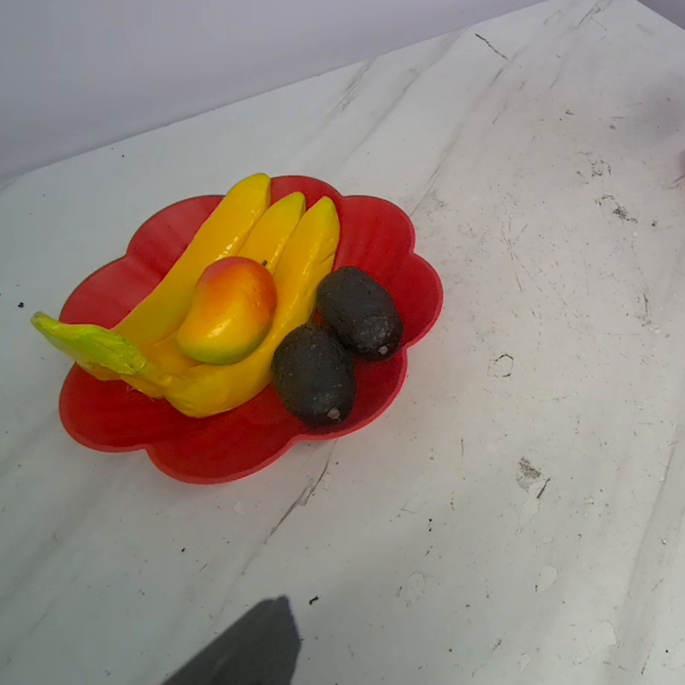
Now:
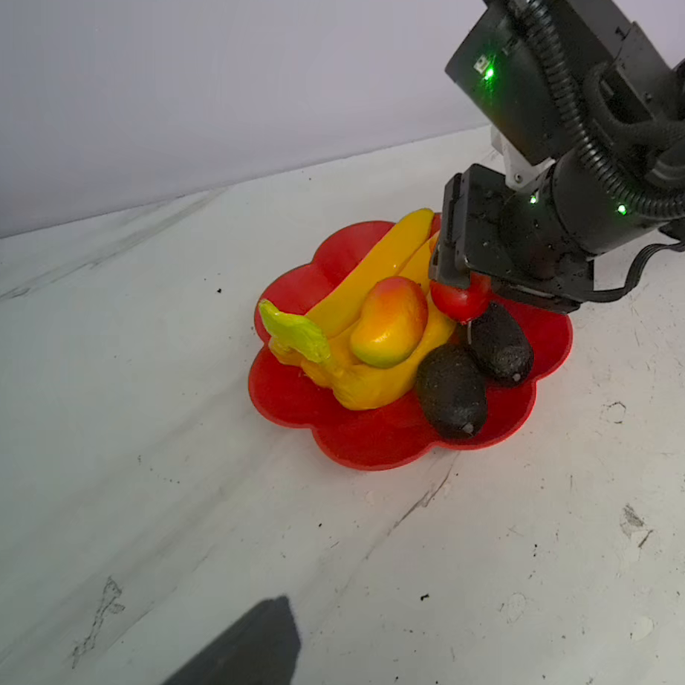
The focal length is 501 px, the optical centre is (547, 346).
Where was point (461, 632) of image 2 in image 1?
[358, 627]
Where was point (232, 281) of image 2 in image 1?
[37, 290]
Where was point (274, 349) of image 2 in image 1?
[84, 366]
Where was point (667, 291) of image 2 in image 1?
[547, 230]
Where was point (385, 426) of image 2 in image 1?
[247, 427]
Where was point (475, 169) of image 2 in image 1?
moved
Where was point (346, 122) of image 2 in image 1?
[157, 82]
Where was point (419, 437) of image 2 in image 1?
[284, 432]
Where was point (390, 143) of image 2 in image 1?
[220, 103]
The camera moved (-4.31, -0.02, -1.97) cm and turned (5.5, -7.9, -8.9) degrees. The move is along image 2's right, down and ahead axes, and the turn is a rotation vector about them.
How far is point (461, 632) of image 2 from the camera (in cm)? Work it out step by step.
In image 1: (358, 627)
Lens distortion: small, but non-square pixels can throw off triangulation
Estimated depth ≈ 32.2 cm
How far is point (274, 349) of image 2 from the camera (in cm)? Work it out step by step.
In image 1: (84, 366)
Lens distortion: small
Without the rotation = (84, 366) rotated by (-5.5, 7.9, 8.9) degrees = (196, 350)
Parallax in x = 196 - 274 = -78 px
Pixels from centre = 196 - 547 = -351 px
Depth = (focal length × move right - pixels from centre × move ahead) / parallax = (501 × (-4.31) - (-351) × (-1.97)) / (-78) = (-2159.31 - 691.47) / (-78) = -2850.78 / (-78) = 36.5 cm
